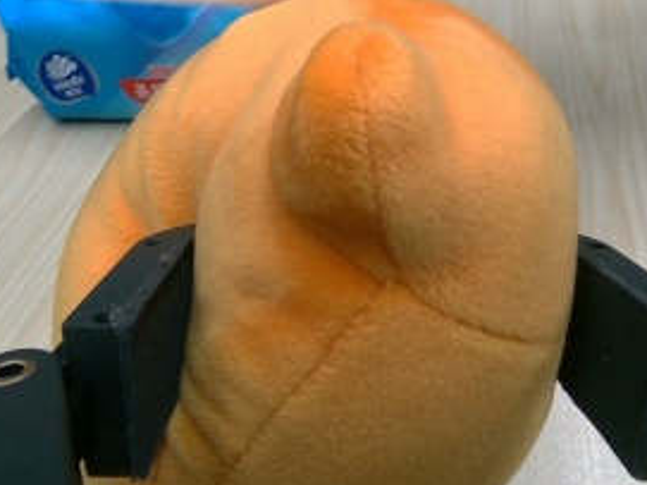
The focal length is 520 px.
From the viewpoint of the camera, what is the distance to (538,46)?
281 millimetres

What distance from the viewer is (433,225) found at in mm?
62

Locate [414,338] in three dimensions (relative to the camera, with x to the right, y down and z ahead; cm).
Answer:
(1.1, 1.2, 6.5)

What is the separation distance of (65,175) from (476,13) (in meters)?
0.256

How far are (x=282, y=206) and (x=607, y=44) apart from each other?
28.0 cm

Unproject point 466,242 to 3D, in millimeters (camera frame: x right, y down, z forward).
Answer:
(17, 0, 63)

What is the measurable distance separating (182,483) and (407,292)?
0.042 meters

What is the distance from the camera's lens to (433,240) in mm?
63

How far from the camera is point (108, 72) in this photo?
0.837 ft

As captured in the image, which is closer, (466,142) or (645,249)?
(466,142)

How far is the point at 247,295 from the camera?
71 mm

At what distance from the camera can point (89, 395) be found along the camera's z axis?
6.4 cm

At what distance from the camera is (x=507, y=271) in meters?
0.066

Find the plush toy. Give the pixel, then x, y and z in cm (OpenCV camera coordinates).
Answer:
[340, 264], at (0.2, 0.3, 6.6)

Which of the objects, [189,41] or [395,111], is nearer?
[395,111]

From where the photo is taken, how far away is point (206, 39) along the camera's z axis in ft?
0.760
